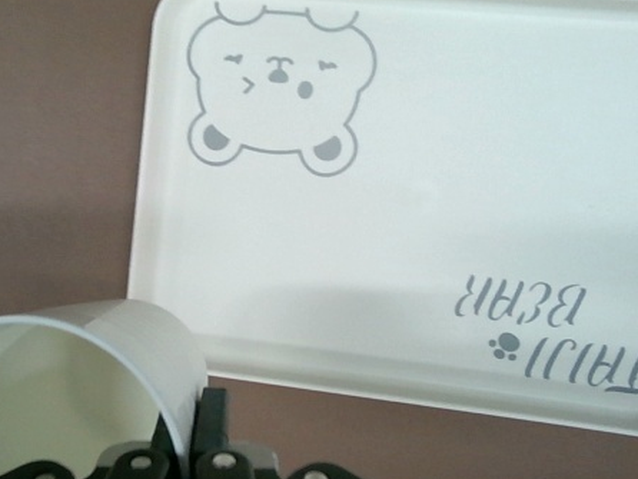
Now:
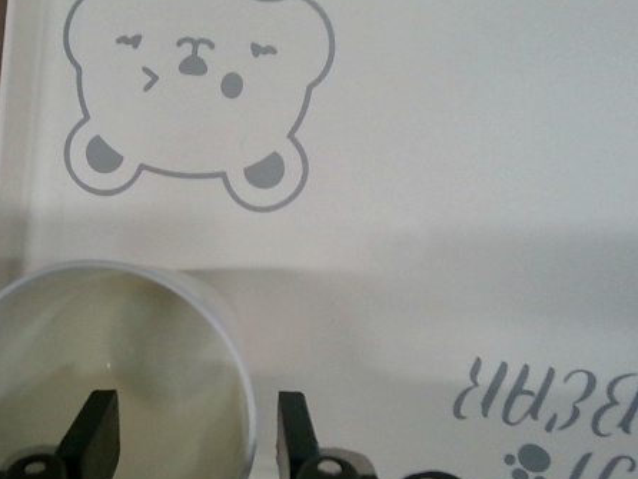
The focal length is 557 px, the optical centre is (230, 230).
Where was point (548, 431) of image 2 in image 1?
[518, 323]
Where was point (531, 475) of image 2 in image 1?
[506, 353]
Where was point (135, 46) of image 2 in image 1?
[237, 62]
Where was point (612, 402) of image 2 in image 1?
[562, 303]
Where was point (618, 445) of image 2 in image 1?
[565, 332]
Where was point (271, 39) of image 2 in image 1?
[332, 58]
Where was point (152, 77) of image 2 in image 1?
[249, 84]
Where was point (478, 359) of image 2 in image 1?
[472, 276]
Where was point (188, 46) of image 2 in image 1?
[274, 62]
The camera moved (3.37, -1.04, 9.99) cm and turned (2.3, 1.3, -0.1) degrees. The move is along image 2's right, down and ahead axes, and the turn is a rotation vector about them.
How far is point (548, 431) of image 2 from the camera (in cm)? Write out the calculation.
Same point in image 1: (518, 323)
Lens distortion: small
Without the rotation = (518, 323) rotated by (-2.3, -1.3, 0.1) degrees = (504, 345)
Disparity in y = 345 - 431 = -86 px
Pixels from centre = 345 - 230 = 115 px
Depth = (focal length × move down - pixels from centre × move ahead) / disparity = (557 × (-1.04) - 115 × 9.99) / (-86) = (-579.28 - 1148.85) / (-86) = -1728.13 / (-86) = 20.1 cm
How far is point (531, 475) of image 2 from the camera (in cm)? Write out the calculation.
Same point in image 1: (506, 353)
Lens distortion: small
Without the rotation = (506, 353) rotated by (-2.3, -1.3, 0.1) degrees = (493, 376)
Disparity in y = 376 - 475 = -99 px
Pixels from centre = 376 - 230 = 146 px
Depth = (focal length × move down - pixels from centre × move ahead) / disparity = (557 × (-1.04) - 146 × 9.99) / (-99) = (-579.28 - 1458.54) / (-99) = -2037.82 / (-99) = 20.6 cm
